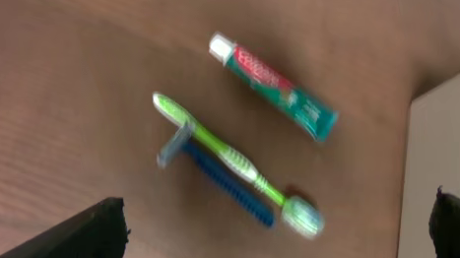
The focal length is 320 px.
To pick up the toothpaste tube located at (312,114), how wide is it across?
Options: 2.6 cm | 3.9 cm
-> 2.6 cm
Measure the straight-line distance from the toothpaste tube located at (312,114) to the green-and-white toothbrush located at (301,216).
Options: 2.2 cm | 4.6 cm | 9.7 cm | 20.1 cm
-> 9.7 cm
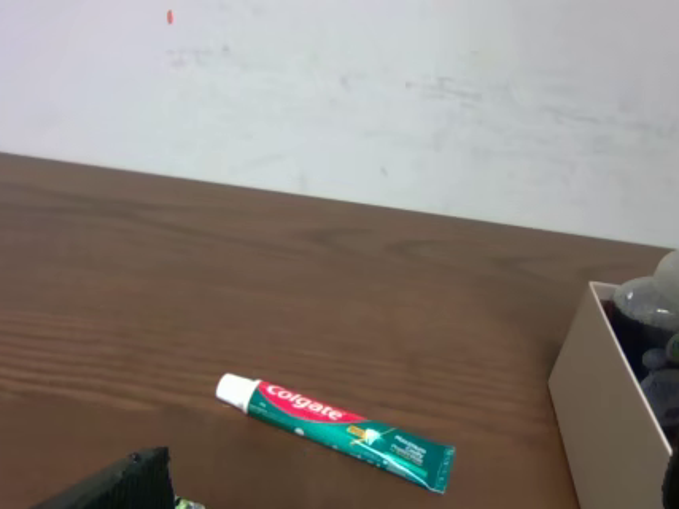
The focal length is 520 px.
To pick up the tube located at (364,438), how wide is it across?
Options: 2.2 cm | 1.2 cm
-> 2.2 cm
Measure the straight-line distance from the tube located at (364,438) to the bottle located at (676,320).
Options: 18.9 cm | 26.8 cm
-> 18.9 cm
